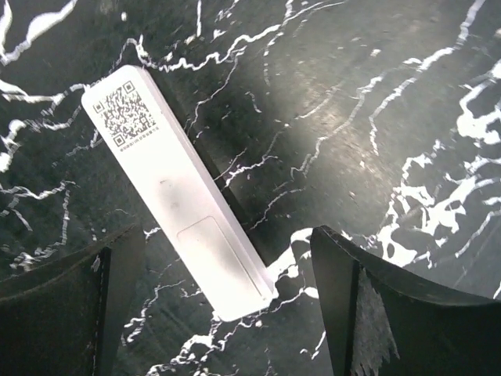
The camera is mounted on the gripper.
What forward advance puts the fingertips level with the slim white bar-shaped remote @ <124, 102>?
0.063 m
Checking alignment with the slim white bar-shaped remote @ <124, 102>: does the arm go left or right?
left
